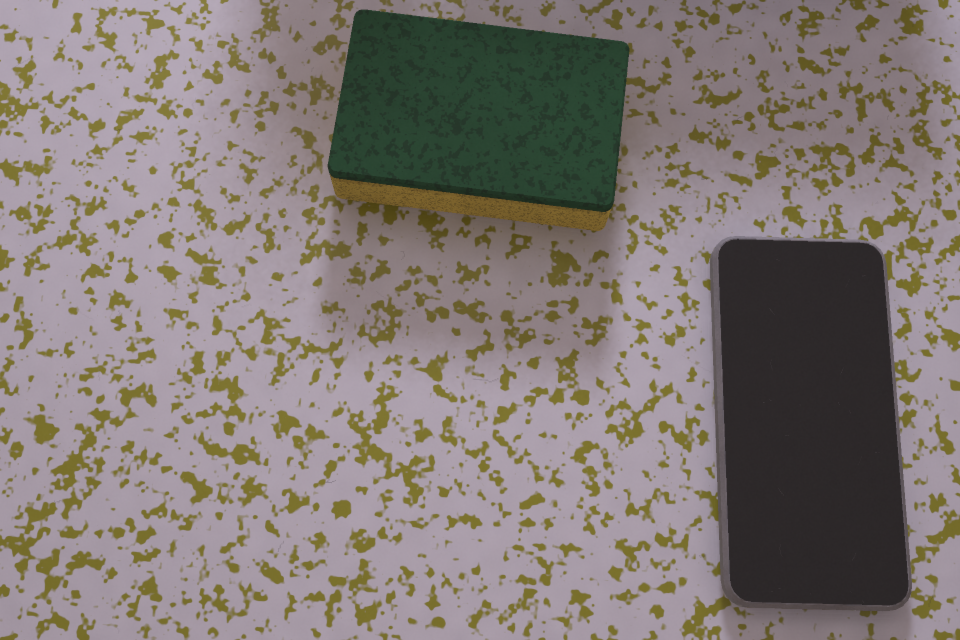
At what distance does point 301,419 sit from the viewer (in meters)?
0.434

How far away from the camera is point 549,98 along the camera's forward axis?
1.451 ft

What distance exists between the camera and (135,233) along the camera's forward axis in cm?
45.4

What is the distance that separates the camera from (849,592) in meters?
0.412

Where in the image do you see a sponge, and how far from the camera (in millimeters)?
(479, 120), 439 millimeters

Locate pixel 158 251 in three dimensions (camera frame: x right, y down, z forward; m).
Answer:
(-0.131, -0.028, 0.452)

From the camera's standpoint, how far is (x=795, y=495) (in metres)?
0.422

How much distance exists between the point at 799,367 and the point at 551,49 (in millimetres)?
161

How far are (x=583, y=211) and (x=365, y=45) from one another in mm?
111

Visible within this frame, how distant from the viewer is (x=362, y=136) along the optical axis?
0.436m

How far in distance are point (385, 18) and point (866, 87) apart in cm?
20.9

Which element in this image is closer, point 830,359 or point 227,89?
point 830,359

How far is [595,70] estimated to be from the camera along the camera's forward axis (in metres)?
0.446

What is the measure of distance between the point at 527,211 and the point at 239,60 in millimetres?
144

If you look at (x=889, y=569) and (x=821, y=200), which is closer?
(x=889, y=569)

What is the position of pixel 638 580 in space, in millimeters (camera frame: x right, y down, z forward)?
(60, 99, 420)

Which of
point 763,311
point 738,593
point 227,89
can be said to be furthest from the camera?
point 227,89

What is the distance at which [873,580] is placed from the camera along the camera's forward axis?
1.358 ft
